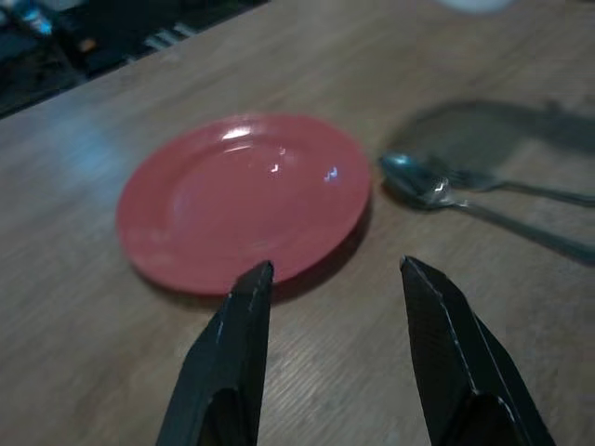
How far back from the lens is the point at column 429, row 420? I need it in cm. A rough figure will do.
~8 cm
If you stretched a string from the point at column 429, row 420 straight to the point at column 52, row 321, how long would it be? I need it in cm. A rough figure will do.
~27 cm
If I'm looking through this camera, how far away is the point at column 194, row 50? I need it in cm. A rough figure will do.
~58 cm
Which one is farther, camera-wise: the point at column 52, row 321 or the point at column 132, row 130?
the point at column 132, row 130
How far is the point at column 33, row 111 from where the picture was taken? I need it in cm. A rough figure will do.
~49 cm
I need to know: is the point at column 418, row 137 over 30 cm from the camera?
yes
